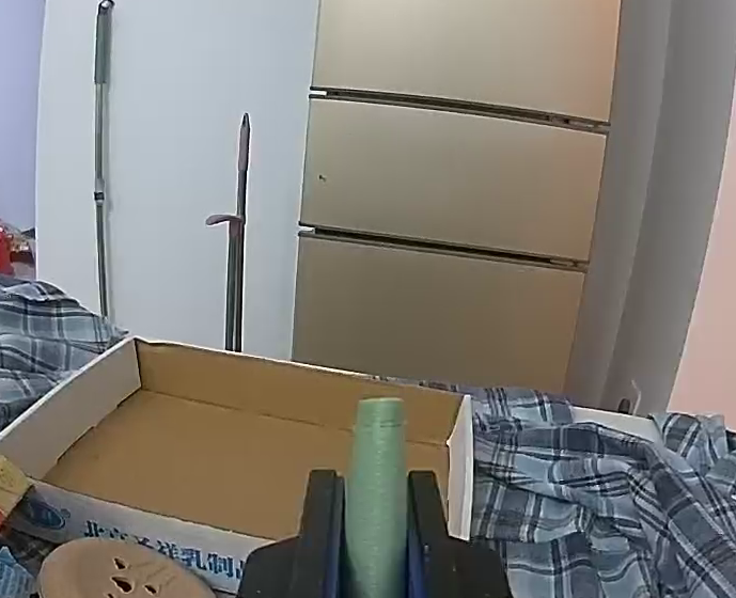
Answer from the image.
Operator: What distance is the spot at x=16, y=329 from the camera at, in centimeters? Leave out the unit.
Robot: 49.0
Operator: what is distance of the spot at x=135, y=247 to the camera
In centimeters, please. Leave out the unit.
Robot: 177.7
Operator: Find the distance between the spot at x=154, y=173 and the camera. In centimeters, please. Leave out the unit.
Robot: 170.9
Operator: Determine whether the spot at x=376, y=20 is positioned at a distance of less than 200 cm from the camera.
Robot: Yes.
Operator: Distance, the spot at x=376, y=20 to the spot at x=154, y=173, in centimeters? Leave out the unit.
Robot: 89.6
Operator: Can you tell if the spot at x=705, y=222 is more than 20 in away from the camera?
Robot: Yes.
